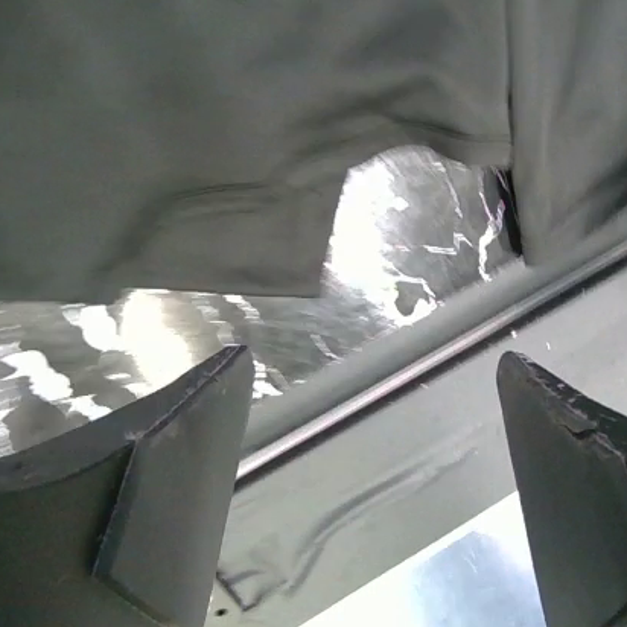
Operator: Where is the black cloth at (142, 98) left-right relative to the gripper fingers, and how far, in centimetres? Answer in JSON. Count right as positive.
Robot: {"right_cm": -9.6}
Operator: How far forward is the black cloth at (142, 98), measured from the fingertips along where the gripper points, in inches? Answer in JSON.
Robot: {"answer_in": 5.1}
